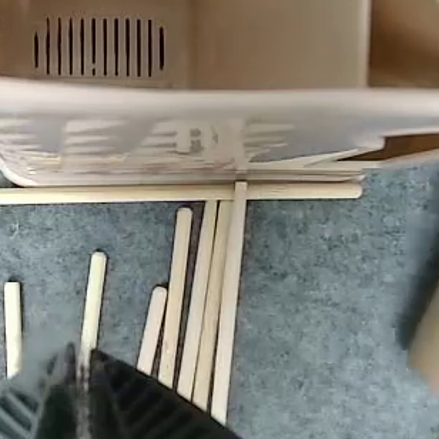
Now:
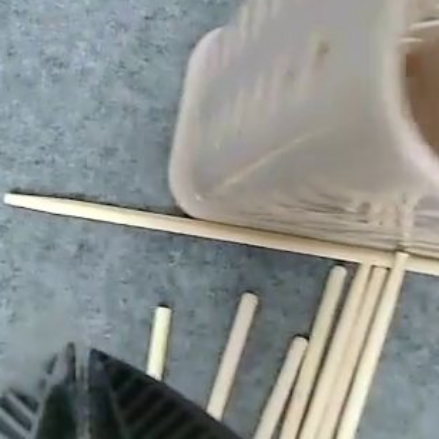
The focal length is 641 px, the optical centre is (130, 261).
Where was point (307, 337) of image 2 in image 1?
[166, 285]
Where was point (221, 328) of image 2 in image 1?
[78, 292]
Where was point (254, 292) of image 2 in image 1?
[103, 250]
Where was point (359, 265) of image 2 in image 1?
[205, 203]
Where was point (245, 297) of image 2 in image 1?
[94, 256]
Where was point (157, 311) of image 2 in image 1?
[6, 287]
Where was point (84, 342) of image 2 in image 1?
out of view
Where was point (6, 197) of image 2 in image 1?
out of view
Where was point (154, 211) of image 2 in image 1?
out of view
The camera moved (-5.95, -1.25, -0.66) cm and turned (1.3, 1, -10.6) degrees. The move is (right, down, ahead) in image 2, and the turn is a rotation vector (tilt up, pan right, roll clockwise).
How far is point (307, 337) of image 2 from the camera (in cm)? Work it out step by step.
Match in image 1: (166, 285)
Lens distortion: small
Corrected for the turn = (166, 285) rotated by (-1.3, -1, 10.6) degrees = (149, 305)
Shift in x = 149 − 307 = -158 px
Pixels from centre = 149 − 130 = 19 px
Depth = (focal length × move right − pixels from centre × move ahead) ÷ shift = (641 × (-5.95) − 19 × (-0.66)) ÷ (-158) = (-3813.95 − (-12.54)) ÷ (-158) = -3801.41 ÷ (-158) = 24.1 cm
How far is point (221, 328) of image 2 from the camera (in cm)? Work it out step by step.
Match in image 1: (78, 292)
Lens distortion: small
Corrected for the turn = (78, 292) rotated by (-1.3, -1, 10.6) degrees = (61, 295)
Shift in x = 61 − 221 = -160 px
Pixels from centre = 61 − 130 = -69 px
Depth = (focal length × move right − pixels from centre × move ahead) ÷ shift = (641 × (-5.95) − (-69) × (-0.66)) ÷ (-160) = (-3813.95 − 45.54) ÷ (-160) = -3859.49 ÷ (-160) = 24.1 cm
